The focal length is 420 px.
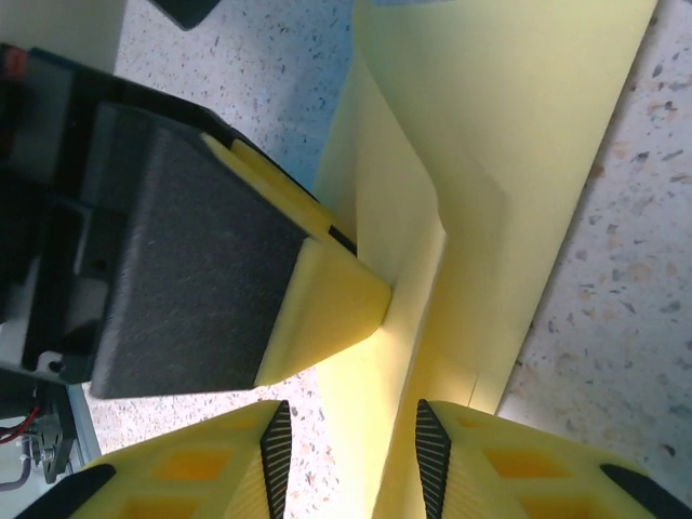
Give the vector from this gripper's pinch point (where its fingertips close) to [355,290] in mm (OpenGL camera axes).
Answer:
(0, 28, -9)

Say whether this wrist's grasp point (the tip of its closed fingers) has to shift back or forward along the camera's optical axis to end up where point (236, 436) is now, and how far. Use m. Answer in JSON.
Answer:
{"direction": "back", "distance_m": 0.021}

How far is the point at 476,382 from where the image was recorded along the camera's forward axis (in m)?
0.11

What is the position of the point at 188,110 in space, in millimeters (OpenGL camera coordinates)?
(-47, 45, -124)

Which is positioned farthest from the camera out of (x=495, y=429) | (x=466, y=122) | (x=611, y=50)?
(x=466, y=122)

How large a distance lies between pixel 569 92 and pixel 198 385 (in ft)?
0.36

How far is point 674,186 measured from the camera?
86 millimetres

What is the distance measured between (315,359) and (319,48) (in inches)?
5.05

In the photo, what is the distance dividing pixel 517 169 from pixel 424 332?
0.05m

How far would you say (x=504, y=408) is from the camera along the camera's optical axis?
10.8cm

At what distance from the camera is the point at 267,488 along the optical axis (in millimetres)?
72

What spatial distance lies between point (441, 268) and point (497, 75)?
0.181 ft

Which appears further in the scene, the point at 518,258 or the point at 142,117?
the point at 518,258

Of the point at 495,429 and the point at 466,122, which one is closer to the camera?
the point at 495,429

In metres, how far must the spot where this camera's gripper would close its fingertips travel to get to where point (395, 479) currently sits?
0.05

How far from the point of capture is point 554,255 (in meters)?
0.10

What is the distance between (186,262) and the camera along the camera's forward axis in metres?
0.08

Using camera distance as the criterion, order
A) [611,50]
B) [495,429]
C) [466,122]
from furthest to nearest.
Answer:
[466,122] → [611,50] → [495,429]

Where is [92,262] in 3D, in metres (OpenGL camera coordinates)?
(-0.052, 0.000, -0.086)

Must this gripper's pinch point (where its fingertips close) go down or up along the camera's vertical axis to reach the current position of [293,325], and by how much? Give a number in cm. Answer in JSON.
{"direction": "up", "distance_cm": 2.1}

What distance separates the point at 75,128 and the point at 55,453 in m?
0.40

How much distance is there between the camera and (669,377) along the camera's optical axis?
8.5 cm

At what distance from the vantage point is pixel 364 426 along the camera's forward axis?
0.452ft

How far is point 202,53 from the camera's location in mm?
241

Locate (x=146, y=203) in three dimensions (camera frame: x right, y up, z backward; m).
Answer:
(-0.037, 0.011, -0.078)

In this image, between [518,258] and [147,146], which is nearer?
[147,146]
